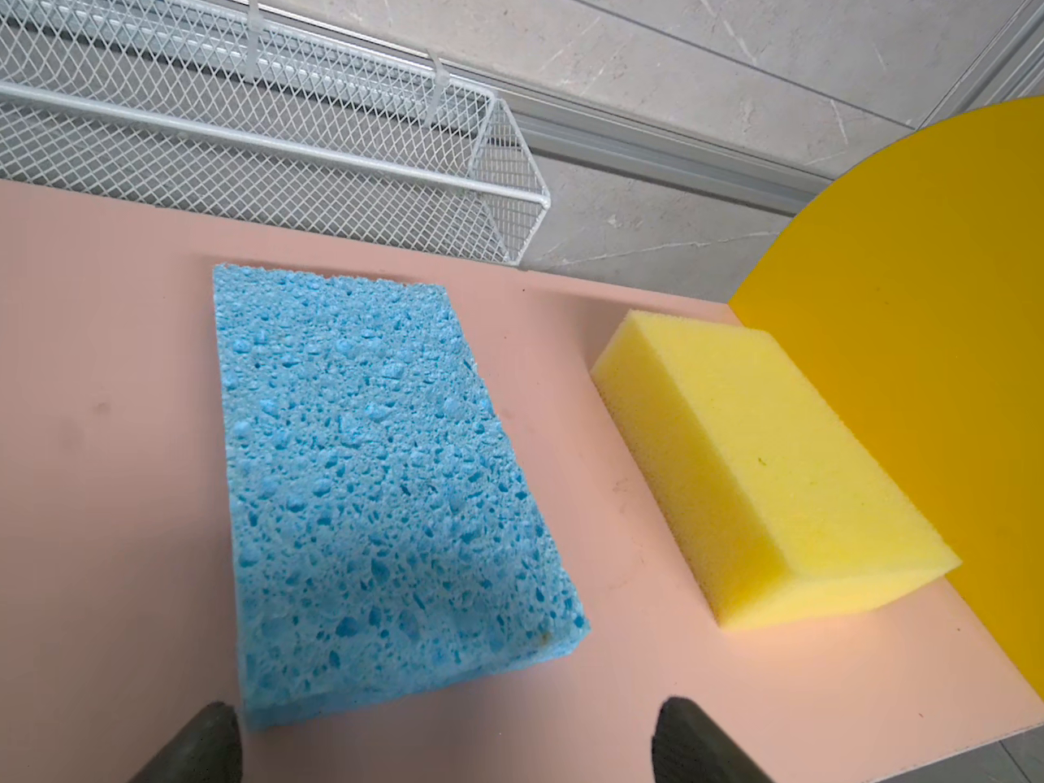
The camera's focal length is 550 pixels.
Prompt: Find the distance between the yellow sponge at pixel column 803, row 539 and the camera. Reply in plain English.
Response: Estimated at 146 mm.

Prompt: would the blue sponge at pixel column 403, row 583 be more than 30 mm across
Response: Yes.

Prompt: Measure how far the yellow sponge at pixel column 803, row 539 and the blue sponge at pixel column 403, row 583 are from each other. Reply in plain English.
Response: Roughly 109 mm.

